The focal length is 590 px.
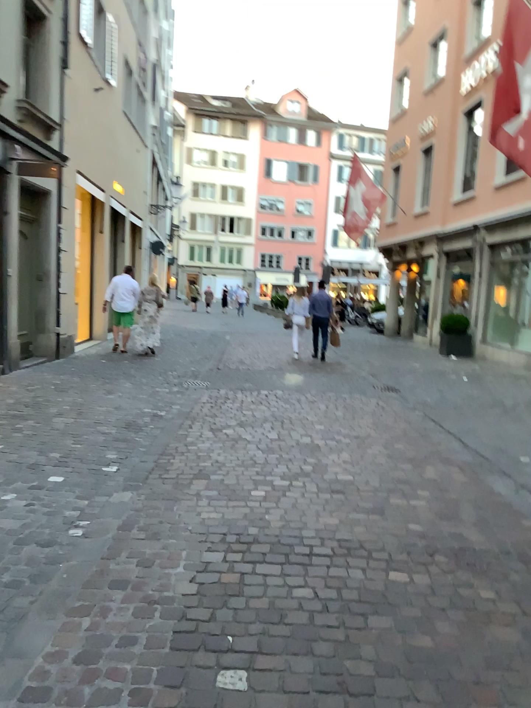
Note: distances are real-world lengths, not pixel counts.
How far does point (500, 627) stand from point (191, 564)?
1424 mm

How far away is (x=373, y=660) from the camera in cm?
216

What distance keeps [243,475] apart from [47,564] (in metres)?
1.73

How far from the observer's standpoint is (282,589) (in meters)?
2.67

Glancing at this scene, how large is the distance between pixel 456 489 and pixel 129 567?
2.52 m

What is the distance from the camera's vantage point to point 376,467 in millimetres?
4742

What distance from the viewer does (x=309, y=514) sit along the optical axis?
361 centimetres

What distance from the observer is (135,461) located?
4.54m

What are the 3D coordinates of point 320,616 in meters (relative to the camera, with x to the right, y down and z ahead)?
(0.24, 1.13, 2.45)

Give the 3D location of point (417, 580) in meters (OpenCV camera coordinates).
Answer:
(0.74, 1.13, 2.82)

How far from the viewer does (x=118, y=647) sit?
7.19 feet

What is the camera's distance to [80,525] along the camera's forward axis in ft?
10.9

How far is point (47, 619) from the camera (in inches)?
94.9

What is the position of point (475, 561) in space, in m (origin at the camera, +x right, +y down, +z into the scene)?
(1.12, 1.14, 3.10)

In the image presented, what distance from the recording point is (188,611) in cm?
245
